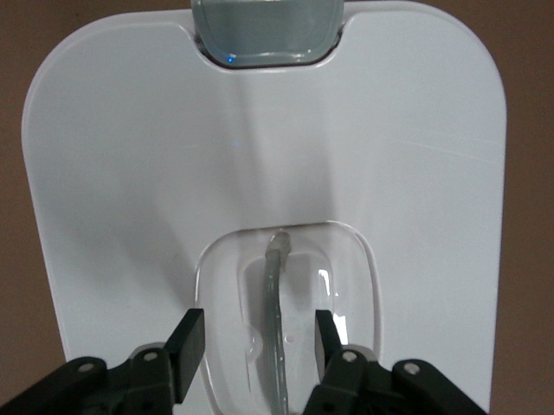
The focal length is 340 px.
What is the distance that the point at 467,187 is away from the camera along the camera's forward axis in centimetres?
22.9

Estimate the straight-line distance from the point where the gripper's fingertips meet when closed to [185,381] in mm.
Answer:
42

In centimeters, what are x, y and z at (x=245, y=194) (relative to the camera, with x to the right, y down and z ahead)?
(-2.2, -1.1, 21.8)

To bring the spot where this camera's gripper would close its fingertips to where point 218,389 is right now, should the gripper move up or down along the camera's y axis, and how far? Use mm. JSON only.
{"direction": "down", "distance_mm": 66}

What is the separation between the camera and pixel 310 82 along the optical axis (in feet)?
0.67

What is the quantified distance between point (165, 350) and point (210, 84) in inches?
5.90

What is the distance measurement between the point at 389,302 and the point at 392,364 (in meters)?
0.05

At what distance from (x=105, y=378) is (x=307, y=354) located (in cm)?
16.0

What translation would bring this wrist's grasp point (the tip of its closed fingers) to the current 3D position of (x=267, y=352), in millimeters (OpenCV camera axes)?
(1, 37, 72)

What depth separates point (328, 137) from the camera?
214mm

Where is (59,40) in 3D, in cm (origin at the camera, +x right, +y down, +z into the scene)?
(-13.7, -10.7, 20.7)

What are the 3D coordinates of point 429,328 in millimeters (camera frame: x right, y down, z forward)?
(112, 88, 248)

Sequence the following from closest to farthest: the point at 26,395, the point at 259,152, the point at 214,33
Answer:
1. the point at 26,395
2. the point at 214,33
3. the point at 259,152

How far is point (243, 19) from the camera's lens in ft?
0.60

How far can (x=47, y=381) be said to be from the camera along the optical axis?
100 mm

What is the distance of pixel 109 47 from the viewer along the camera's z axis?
0.19 m

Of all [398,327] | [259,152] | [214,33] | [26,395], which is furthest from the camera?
[398,327]

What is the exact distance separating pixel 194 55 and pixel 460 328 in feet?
0.87

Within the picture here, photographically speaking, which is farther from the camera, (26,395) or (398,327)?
(398,327)

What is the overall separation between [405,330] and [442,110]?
0.16m

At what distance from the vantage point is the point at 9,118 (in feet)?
0.69

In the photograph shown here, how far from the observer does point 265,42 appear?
189 mm

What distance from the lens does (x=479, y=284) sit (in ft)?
0.81

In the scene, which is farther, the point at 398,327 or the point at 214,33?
the point at 398,327

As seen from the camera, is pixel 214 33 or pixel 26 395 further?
pixel 214 33

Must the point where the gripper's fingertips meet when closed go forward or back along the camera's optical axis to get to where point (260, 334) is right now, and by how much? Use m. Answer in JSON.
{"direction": "forward", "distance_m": 0.071}

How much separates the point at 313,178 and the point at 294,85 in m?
0.06
